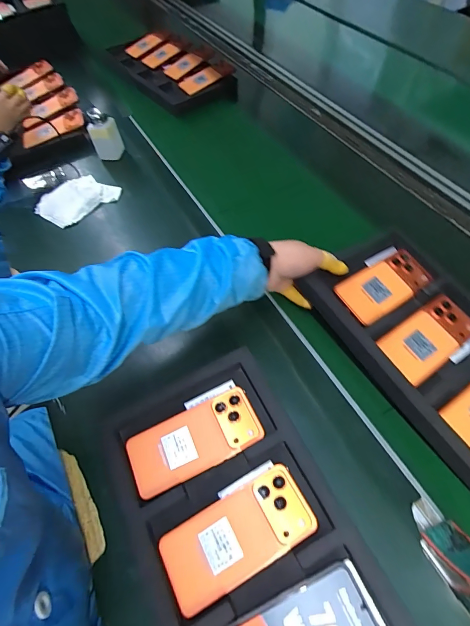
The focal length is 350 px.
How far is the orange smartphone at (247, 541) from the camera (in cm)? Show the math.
Opposite edges: (169, 582), (302, 496)
Actual span across the view ≈ 17.1 cm
Span in the image = √((302 − 169)² + (582 − 496)²) = 158 px
Depth = focal length × actual span / span in the image = 350 × 17.1 / 158 = 37.9 cm
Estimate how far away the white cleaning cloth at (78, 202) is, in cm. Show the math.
Opposite edges: (52, 223), (118, 186)
Actual span across the view ≈ 16.4 cm
Span in the image = √((118 − 52)² + (223 − 186)²) = 76 px
Depth = focal length × actual span / span in the image = 350 × 16.4 / 76 = 75.5 cm
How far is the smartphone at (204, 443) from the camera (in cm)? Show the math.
Opposite edges: (132, 472), (254, 411)
Actual span across the view ≈ 17.0 cm
Span in the image = √((254 − 132)² + (472 − 411)²) = 136 px
Depth = focal length × actual span / span in the image = 350 × 17.0 / 136 = 43.8 cm
